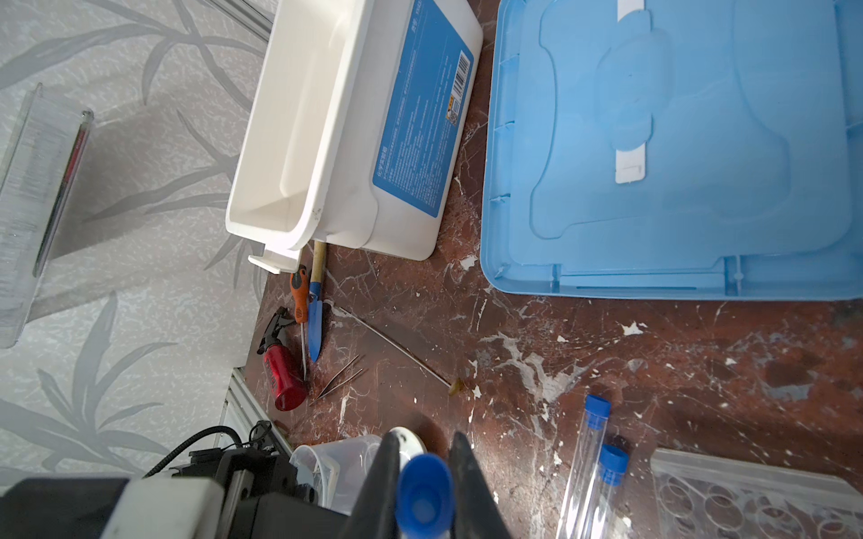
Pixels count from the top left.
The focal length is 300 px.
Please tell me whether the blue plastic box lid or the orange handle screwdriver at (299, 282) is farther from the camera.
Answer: orange handle screwdriver
